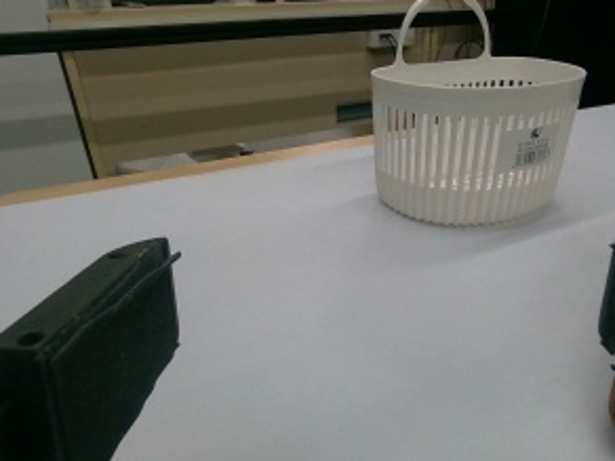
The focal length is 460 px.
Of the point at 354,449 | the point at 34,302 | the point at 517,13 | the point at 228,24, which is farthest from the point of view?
the point at 517,13

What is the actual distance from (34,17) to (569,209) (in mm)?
1305

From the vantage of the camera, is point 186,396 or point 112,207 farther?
point 112,207

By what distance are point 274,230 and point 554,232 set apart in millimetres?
202

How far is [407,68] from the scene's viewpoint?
36.2cm

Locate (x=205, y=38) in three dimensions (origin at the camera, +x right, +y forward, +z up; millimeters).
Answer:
(-235, 1074, 446)

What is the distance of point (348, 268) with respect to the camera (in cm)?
29.1

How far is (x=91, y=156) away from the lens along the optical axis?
1.367 m

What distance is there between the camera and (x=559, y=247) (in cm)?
29.7

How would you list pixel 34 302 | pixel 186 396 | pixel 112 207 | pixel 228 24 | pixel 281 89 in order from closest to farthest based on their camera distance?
pixel 186 396 → pixel 34 302 → pixel 112 207 → pixel 228 24 → pixel 281 89

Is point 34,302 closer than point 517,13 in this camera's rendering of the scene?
Yes

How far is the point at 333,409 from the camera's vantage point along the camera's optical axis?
194 millimetres

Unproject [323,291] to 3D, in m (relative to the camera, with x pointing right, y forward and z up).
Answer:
(0.010, 0.271, -0.036)

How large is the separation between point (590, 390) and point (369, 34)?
154.5cm

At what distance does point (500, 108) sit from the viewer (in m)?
0.280

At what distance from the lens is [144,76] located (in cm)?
134.0

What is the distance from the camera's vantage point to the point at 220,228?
0.351 m

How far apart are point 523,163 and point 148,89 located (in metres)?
1.274

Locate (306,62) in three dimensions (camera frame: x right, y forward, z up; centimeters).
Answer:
(-0.1, 150.8, 55.6)

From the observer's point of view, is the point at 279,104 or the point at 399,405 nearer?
the point at 399,405

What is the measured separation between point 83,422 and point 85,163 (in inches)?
56.94

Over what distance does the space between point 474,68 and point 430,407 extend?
0.308 meters

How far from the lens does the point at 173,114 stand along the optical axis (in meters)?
1.423
